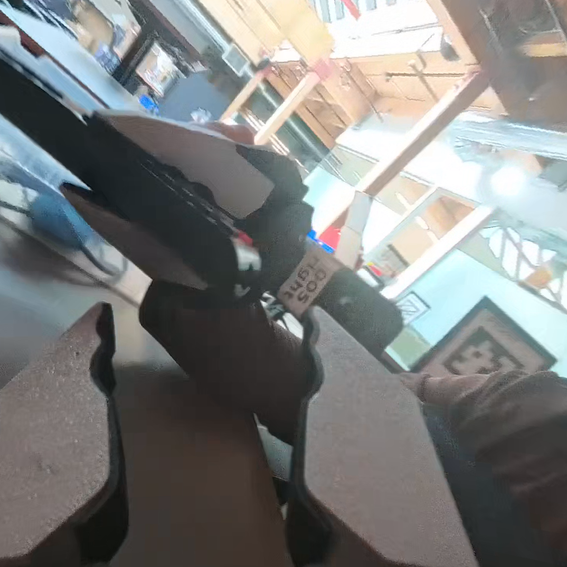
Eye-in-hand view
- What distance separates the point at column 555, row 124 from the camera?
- It's 436.5 cm away.
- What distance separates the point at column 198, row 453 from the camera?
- It's 29.8 cm away.
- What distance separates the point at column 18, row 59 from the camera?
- It's 14.8 cm away.
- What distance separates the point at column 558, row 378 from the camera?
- It's 43.3 cm away.
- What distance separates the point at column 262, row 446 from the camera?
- It's 39.1 cm away.
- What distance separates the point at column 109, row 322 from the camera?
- It's 12.0 cm away.
